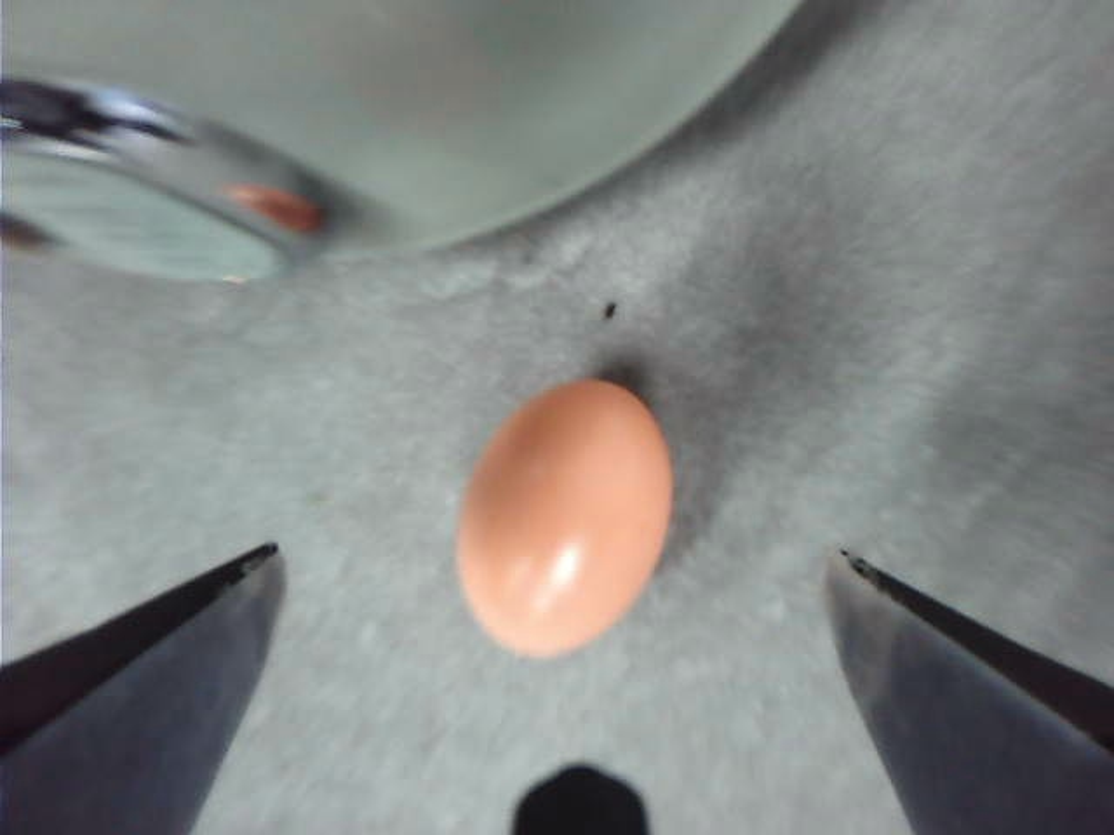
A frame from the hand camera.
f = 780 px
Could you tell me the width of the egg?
Something like 4.2 centimeters.
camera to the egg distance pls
It's roughly 14.9 centimeters from the lens.
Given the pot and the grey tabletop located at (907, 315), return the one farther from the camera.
The grey tabletop lies farther out.
